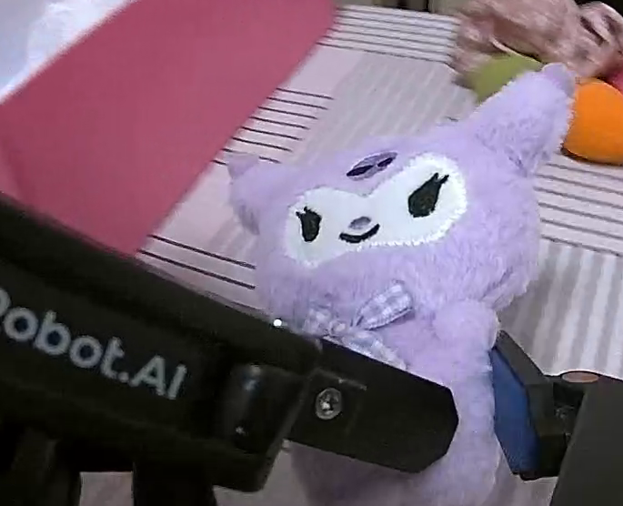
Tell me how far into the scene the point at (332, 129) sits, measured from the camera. 36.0 centimeters
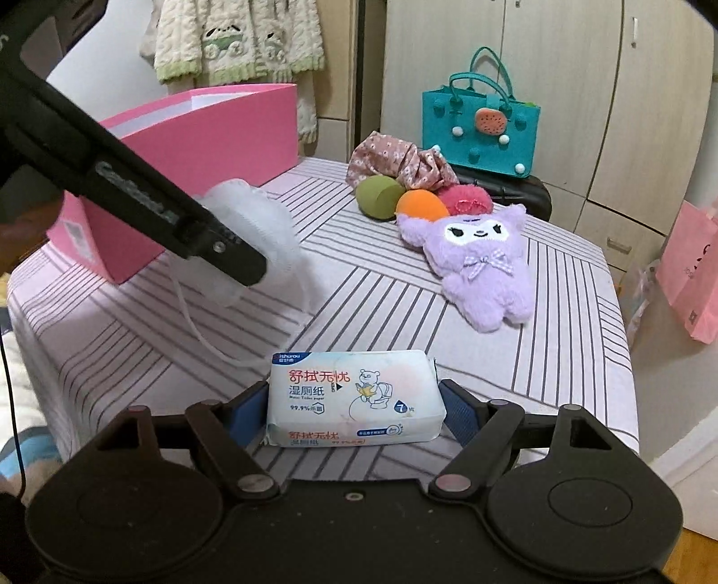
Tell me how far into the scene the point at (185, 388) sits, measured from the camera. 15.9 centimeters
